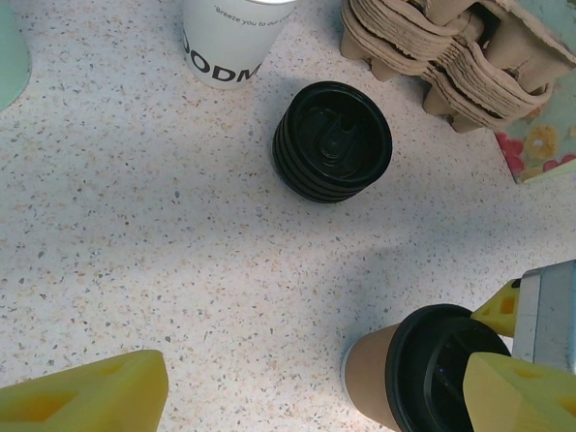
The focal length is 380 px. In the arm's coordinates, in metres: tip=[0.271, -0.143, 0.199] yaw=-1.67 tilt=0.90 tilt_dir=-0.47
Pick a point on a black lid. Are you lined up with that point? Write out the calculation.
Black lid: at (436, 339)
Spot straight below the gripper: (201, 366)
Gap right in the image ~ 0.111 m
Gap up in the image ~ 0.015 m
Image right, in the arm's axes = (cos(yaw), sin(yaw)) = (cos(-1.67), sin(-1.67)) = (-0.099, -0.995)
Image up, in the arm's axes = (-sin(yaw), cos(yaw)) = (0.995, -0.099)
Move = gap right * image right + gap up * image up = 0.111 * (-0.099, -0.995) + 0.015 * (0.995, -0.099) = (0.004, -0.112) m
Goal = tip + move = (0.271, -0.143) + (0.004, -0.112) = (0.275, -0.255) m
Distance to move = sqrt(0.004**2 + (-0.112)**2) = 0.112 m
Lined up (within 0.02 m)? 0.112 >= 0.02, so no
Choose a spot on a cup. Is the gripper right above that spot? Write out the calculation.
Cup: at (228, 34)
Spot straight below the gripper: (201, 366)
Gap right in the image ~ -0.015 m (as if seen from straight overhead; perspective puts the point's pixel right of the landing spot)
Gap up in the image ~ 0.217 m
Image right, in the arm's axes = (cos(yaw), sin(yaw)) = (cos(-1.67), sin(-1.67)) = (-0.099, -0.995)
Image up, in the arm's axes = (-sin(yaw), cos(yaw)) = (0.995, -0.099)
Move = gap right * image right + gap up * image up = -0.015 * (-0.099, -0.995) + 0.217 * (0.995, -0.099) = (0.217, -0.007) m
Goal = tip + move = (0.271, -0.143) + (0.217, -0.007) = (0.488, -0.150) m
Distance to move = sqrt(0.217**2 + (-0.007)**2) = 0.217 m
Lined up (within 0.02 m)? 0.217 >= 0.02, so no
